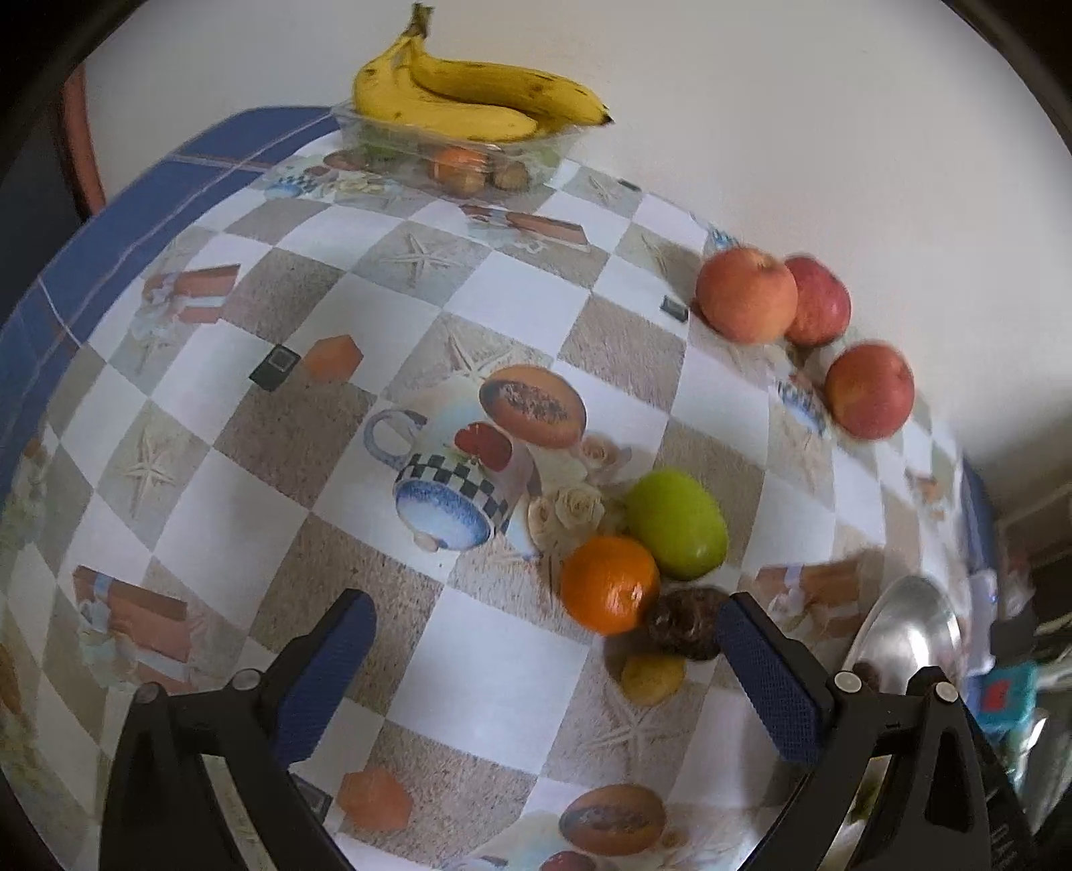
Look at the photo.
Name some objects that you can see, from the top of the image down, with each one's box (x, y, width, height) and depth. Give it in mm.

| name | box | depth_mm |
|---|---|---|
| clear plastic container | [332, 103, 253, 100] | 228 |
| red apple | [696, 247, 102, 97] | 213 |
| red apple | [785, 255, 67, 93] | 240 |
| red apple | [824, 342, 91, 98] | 219 |
| green apple | [625, 468, 103, 113] | 154 |
| orange fruit | [560, 537, 99, 98] | 142 |
| small yellow fruit | [621, 654, 64, 53] | 140 |

